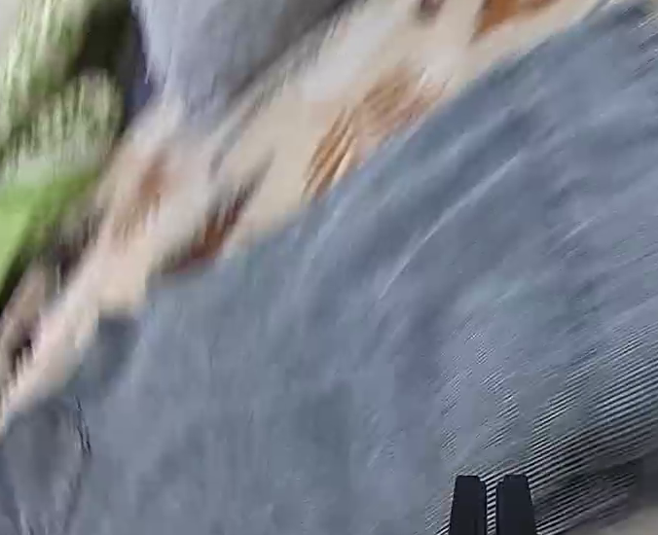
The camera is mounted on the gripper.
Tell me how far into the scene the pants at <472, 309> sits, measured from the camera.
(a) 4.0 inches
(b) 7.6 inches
b
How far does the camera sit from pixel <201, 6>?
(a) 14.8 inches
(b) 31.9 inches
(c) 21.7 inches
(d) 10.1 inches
c
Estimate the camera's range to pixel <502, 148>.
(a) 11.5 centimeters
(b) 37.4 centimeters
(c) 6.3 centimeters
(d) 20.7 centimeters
d
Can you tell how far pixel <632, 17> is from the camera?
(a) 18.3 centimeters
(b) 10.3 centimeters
a
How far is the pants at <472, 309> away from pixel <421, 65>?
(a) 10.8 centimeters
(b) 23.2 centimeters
b
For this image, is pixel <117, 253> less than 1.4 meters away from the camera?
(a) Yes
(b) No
a
